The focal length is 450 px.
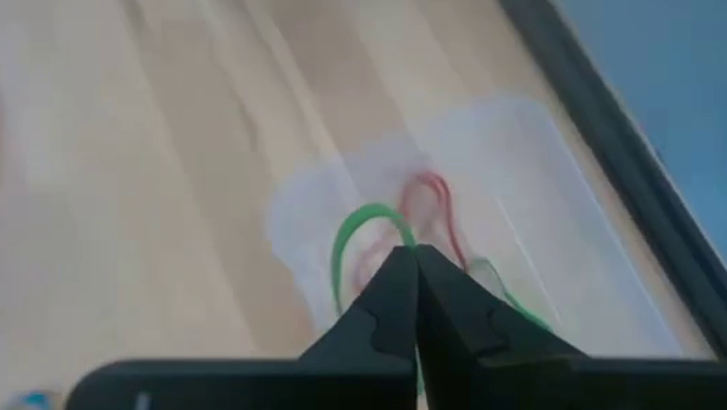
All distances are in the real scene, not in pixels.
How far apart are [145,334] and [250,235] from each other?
0.083 metres

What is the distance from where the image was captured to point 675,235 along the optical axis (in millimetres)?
276

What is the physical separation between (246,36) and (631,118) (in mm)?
260

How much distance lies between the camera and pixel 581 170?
287 mm

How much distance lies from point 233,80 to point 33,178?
0.140m

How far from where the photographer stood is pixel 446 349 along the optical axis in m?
0.073

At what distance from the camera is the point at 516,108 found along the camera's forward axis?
0.295m

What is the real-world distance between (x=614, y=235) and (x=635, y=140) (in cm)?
6.4

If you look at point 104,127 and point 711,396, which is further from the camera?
point 104,127

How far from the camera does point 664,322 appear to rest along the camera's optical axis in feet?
0.878

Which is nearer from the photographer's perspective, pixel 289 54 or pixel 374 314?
pixel 374 314

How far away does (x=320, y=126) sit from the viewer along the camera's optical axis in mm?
290

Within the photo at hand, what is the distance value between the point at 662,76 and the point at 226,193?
0.327 m

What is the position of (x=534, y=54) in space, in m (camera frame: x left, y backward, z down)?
(-0.116, -0.303, -0.102)

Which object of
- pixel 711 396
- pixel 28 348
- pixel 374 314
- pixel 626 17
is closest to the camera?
pixel 711 396

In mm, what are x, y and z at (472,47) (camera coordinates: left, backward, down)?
(-74, -304, -107)

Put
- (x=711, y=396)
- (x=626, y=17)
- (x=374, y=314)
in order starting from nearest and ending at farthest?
(x=711, y=396) → (x=374, y=314) → (x=626, y=17)

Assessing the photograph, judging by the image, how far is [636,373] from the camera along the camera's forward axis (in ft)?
0.115

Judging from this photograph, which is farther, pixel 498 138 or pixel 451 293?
pixel 498 138

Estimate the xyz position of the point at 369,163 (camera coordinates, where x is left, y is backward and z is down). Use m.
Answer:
(-0.003, -0.285, -0.026)

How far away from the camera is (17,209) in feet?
0.895

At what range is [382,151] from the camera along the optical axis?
0.287 m

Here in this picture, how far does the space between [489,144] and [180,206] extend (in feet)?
0.653
